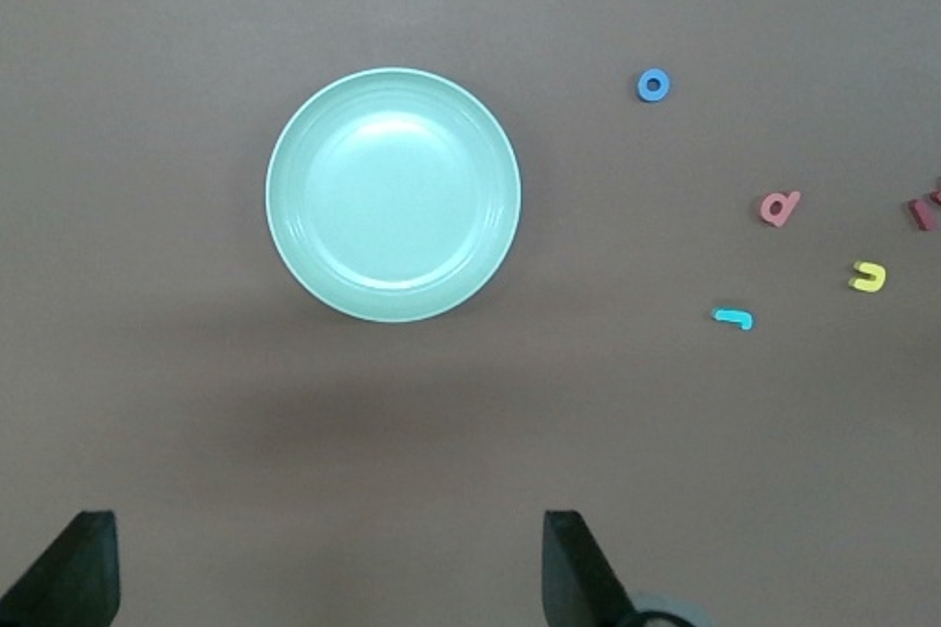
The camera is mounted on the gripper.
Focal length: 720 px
The axial distance from the jaws to the green plate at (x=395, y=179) is 423 millimeters.
Seen from the wrist camera, the green plate sits off the gripper axis vertically, at 85 millimeters up.
I need to move sideways to line up with the green plate, and the move is 23 millimeters right.
